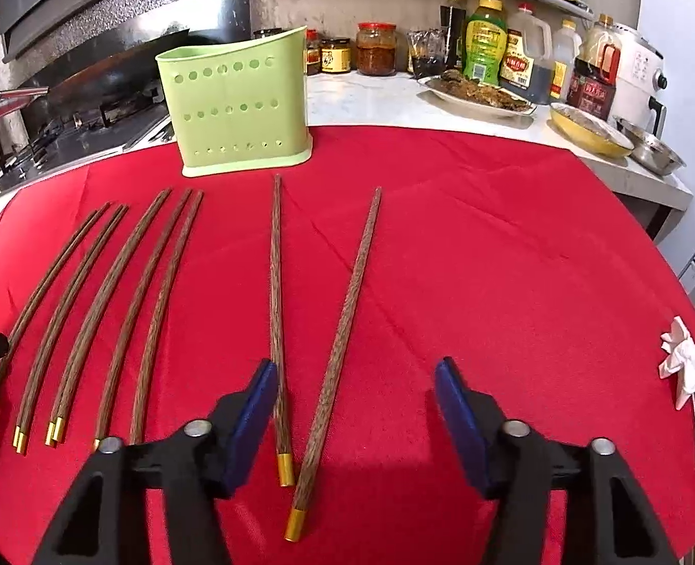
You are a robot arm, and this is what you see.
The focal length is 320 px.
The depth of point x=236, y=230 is 23.3cm.
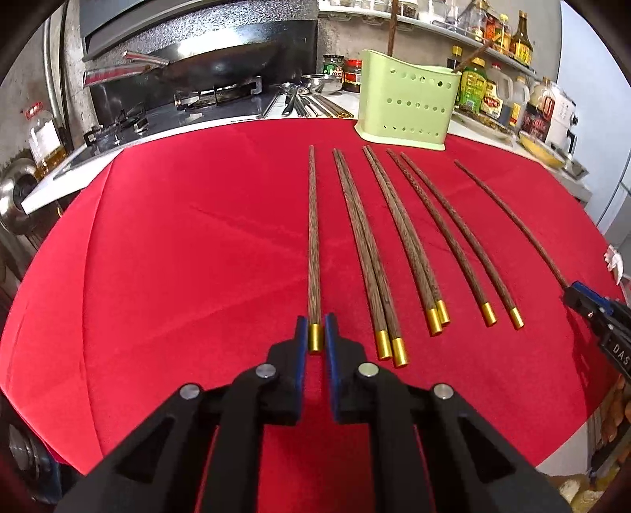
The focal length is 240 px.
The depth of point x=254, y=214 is 19.7cm.
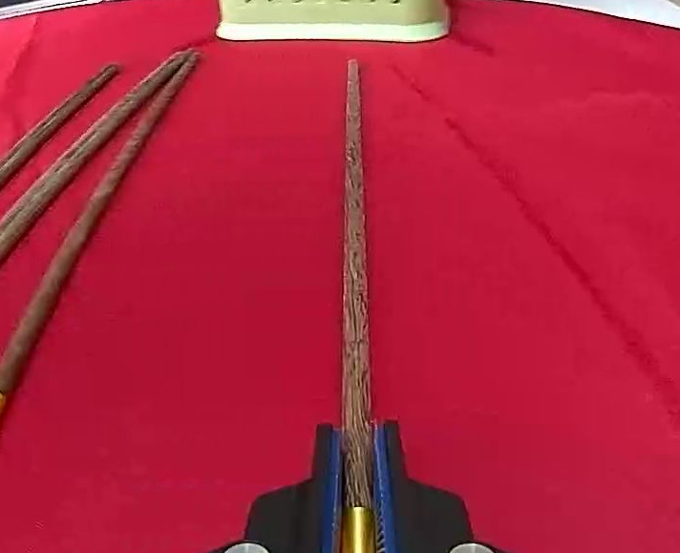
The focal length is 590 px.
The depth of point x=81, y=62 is 33.6cm.
